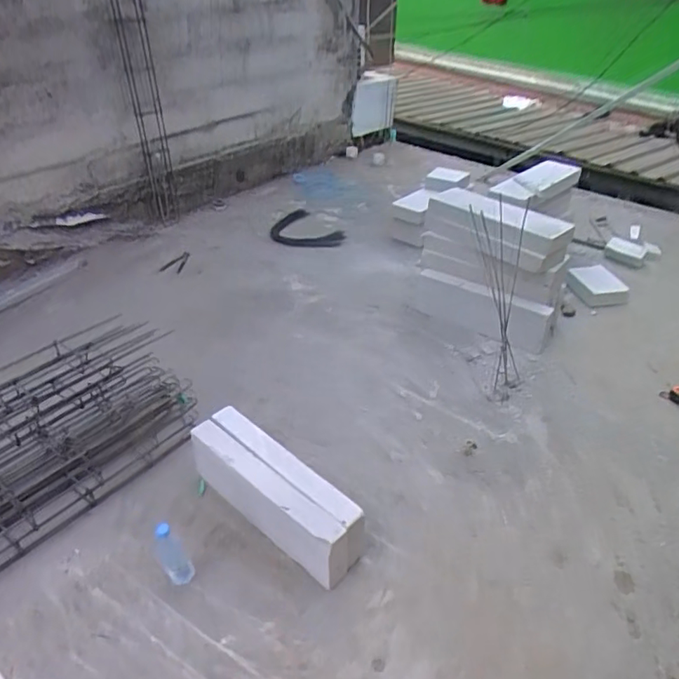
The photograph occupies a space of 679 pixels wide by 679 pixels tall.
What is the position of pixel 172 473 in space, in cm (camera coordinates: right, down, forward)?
(-55.1, 44.4, 185.9)

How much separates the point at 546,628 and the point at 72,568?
1.311 m

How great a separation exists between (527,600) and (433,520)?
350mm

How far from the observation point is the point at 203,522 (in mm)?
1737

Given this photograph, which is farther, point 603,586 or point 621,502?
point 621,502

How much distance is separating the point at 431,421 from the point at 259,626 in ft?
3.151

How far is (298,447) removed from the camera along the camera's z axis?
2.007 m

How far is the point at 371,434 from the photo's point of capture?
2051mm

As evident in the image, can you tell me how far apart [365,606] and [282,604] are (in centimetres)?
22.6

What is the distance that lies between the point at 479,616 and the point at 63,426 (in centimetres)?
135.5

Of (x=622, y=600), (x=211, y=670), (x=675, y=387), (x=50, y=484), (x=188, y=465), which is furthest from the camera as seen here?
(x=675, y=387)

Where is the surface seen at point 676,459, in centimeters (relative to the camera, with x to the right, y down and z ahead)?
(123.2, 44.0, 205.6)

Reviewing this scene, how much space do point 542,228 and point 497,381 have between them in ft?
2.260

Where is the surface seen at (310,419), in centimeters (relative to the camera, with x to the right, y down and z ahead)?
(-11.0, 30.2, 211.8)

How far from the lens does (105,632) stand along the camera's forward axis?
55.00 inches

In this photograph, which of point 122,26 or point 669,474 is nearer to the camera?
point 669,474

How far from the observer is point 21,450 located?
168.4 cm

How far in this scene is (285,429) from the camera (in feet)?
6.831

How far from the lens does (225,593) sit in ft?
5.124

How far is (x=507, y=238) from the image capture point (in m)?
2.359

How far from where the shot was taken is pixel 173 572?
155.3cm

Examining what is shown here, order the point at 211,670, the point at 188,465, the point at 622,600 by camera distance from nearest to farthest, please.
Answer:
the point at 211,670 < the point at 622,600 < the point at 188,465

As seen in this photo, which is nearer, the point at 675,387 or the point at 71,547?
the point at 71,547
